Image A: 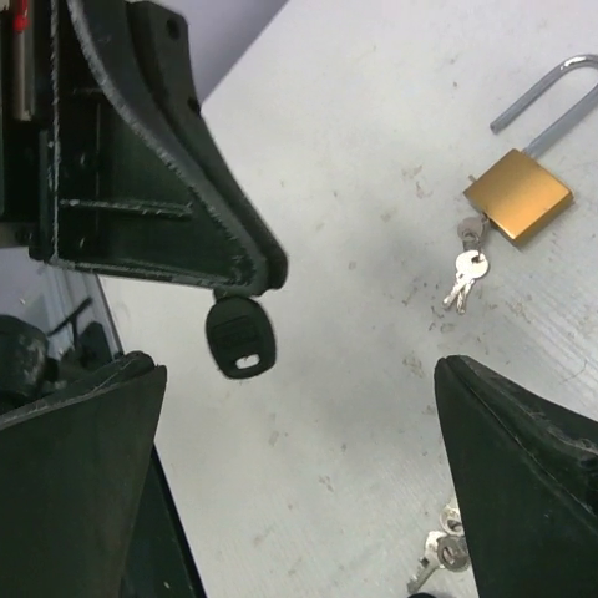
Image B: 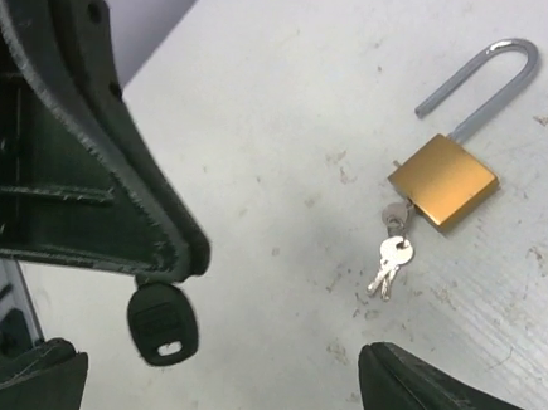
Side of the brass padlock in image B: right.
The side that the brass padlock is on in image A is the right.
